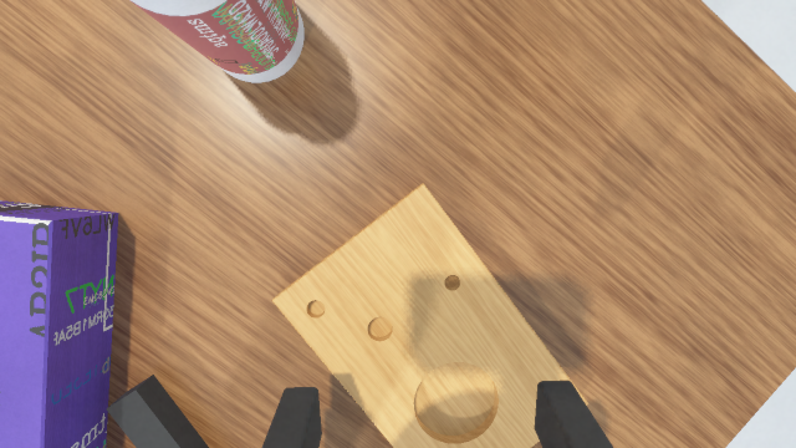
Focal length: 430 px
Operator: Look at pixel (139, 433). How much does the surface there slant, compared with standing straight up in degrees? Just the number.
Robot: 90
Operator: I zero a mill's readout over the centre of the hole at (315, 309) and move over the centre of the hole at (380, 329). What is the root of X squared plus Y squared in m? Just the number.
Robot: 0.030
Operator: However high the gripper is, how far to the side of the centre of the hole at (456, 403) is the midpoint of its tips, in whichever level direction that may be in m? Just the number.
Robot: 0.028
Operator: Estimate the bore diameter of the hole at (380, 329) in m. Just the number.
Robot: 0.011
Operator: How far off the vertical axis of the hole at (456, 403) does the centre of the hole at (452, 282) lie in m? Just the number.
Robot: 0.057
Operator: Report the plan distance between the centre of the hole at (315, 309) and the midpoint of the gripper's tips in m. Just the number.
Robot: 0.052
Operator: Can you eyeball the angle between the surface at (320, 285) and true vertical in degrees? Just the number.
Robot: 90
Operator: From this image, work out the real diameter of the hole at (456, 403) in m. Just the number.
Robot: 0.040
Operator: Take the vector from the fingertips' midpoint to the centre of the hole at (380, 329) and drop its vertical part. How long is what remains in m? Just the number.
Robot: 0.023
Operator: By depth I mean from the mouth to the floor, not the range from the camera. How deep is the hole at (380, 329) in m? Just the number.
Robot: 0.006
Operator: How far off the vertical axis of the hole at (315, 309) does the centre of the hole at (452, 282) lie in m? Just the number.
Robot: 0.063
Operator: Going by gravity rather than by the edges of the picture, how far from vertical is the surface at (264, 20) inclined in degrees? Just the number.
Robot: 0
